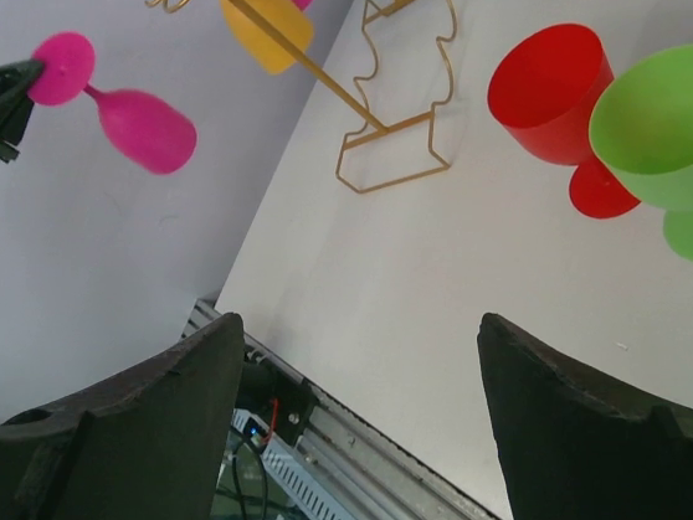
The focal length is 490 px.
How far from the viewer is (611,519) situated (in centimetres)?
6.8

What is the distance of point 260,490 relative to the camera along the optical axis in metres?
0.68

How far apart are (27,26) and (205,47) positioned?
248 millimetres

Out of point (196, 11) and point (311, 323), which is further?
point (196, 11)

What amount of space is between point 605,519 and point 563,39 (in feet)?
1.18

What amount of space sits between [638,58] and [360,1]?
571 mm

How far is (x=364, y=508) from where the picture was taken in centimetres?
51.1

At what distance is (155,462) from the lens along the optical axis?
86 mm

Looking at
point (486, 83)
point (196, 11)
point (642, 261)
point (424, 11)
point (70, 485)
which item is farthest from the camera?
point (196, 11)

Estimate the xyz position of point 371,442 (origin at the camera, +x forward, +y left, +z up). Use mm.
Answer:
(535, -28, -203)

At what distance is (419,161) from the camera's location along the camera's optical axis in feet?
2.08

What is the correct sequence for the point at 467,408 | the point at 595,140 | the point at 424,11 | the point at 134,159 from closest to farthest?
the point at 595,140
the point at 467,408
the point at 134,159
the point at 424,11

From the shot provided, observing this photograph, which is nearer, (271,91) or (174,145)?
(174,145)

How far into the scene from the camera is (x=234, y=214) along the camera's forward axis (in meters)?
0.93

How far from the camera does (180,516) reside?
0.318ft

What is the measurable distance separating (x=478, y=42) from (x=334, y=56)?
0.33m

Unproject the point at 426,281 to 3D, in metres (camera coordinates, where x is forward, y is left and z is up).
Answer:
(0.558, -0.093, -0.024)

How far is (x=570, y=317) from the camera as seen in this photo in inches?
16.81

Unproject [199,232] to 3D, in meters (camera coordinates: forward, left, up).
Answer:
(0.898, 0.268, 0.050)

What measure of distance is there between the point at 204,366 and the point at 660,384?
37.8 cm

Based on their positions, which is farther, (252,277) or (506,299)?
(252,277)

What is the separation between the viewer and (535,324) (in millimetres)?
447

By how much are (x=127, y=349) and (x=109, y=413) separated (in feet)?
2.88
